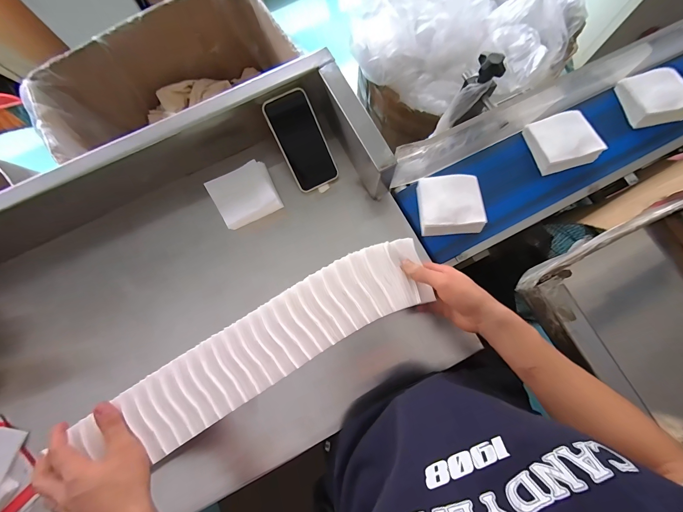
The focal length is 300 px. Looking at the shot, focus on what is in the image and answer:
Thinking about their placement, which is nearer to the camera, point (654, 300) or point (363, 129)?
point (363, 129)

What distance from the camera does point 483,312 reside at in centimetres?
37.1

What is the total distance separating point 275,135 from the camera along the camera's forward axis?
49.0cm

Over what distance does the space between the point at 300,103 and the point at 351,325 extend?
0.36 m

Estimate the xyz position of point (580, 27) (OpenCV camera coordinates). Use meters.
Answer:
(0.669, -0.642, 0.835)

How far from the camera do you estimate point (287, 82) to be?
18.42 inches

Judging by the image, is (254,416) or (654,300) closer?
(254,416)

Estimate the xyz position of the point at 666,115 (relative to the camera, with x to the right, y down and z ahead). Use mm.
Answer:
(569, -247, 522)

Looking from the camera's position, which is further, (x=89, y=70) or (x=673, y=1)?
(x=673, y=1)

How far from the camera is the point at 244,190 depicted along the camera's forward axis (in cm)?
49.4

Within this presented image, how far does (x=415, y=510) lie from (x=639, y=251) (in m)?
0.63

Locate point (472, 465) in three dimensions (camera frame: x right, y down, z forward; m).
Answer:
(0.102, 0.163, 0.231)

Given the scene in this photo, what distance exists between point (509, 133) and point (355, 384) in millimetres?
516

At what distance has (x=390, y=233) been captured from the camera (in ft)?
1.71

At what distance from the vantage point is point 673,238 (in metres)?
0.46

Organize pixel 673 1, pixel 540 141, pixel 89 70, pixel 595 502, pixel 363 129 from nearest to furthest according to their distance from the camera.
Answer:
pixel 595 502, pixel 363 129, pixel 540 141, pixel 89 70, pixel 673 1

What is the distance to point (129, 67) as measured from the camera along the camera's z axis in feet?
2.63

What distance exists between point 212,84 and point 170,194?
55.8 cm

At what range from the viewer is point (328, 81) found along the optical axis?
1.518 feet

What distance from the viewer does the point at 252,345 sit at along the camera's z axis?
384 millimetres

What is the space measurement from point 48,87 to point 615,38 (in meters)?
2.08

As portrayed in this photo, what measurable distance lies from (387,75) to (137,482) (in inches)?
36.60

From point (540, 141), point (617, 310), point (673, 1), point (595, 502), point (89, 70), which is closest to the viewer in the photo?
point (595, 502)
